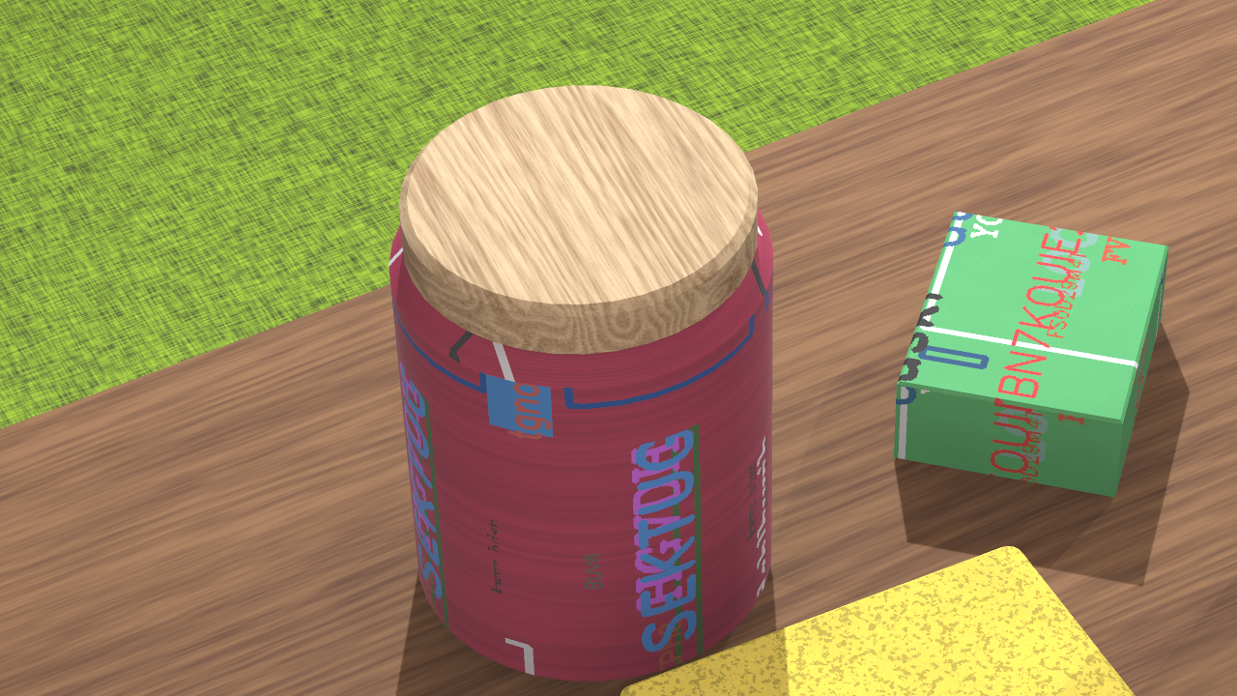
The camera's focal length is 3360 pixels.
Question: Check whether the distance from the camera to the point at <505, 361> exceeds 2 m.
Answer: no

Question: Which is more close to camera, the jar at pixel <587, 380> or the box at pixel <1031, 354>?
Answer: the jar

Question: Say the depth of the point at <451, 19>. No need to be exact.
Answer: approx. 2.50 m

Question: Find the distance between the point at <1047, 610> and the camera. No need to be exact.
Answer: approx. 0.78 m

Question: what is distance of the point at <121, 47> to the camera
No need to be exact.
Answer: approx. 2.49 m

